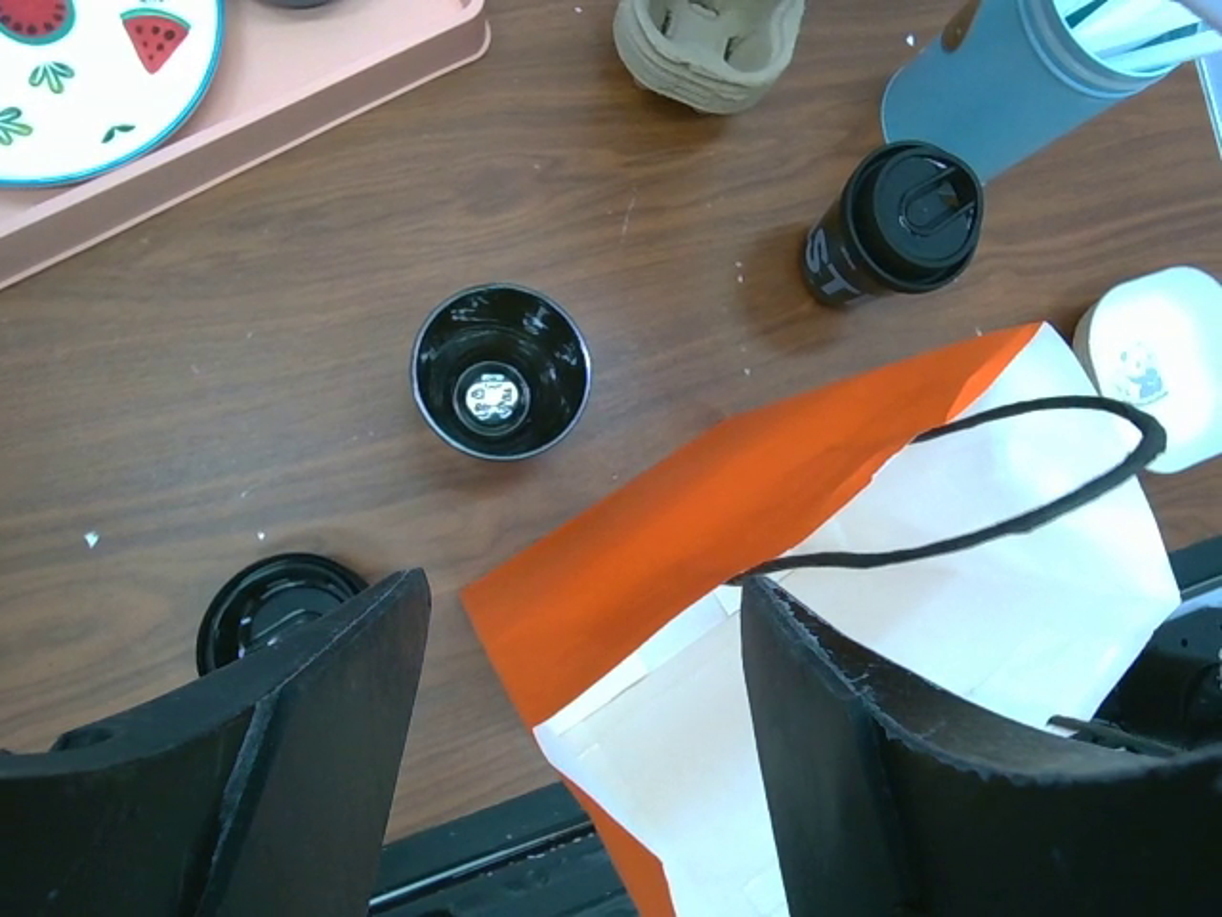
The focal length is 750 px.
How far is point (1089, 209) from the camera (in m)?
0.585
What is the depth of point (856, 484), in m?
0.222
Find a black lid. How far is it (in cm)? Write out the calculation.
Pixel: (287, 591)
Edges: (197, 640), (335, 563)
Apparent span = √((335 - 197)² + (640 - 563)²) = 158 px
Physical span ≈ 7.8 cm
Distance from the camera = focal length · physical span / apparent span = 750 · 7.8 / 158 = 37.0 cm
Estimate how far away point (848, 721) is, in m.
0.081
